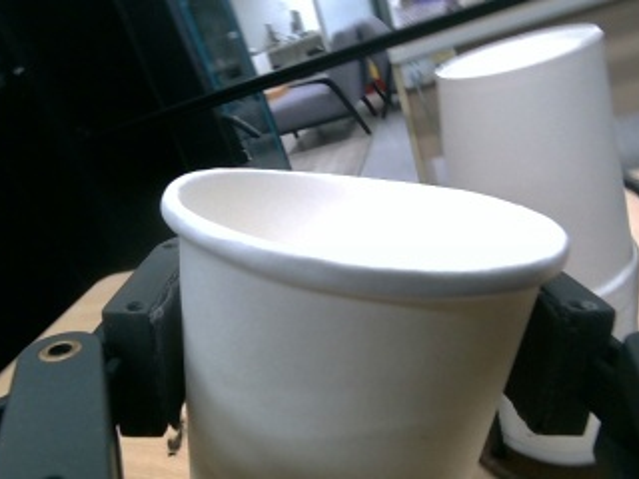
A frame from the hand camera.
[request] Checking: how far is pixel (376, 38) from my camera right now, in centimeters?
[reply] 104.1 centimeters
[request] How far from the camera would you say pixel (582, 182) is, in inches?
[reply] 6.0 inches
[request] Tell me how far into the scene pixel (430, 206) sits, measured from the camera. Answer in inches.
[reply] 3.9 inches
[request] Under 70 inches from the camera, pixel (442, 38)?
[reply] yes
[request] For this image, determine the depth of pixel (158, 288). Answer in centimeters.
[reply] 7.4 centimeters
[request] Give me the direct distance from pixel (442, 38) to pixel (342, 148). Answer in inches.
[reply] 75.4 inches
